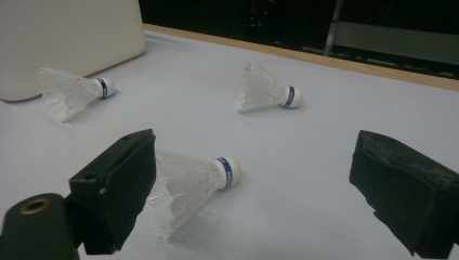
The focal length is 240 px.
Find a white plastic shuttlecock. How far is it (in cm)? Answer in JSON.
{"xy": [70, 91], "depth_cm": 26.8}
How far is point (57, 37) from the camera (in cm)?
31.3
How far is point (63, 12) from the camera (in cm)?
30.7
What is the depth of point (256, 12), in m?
1.82
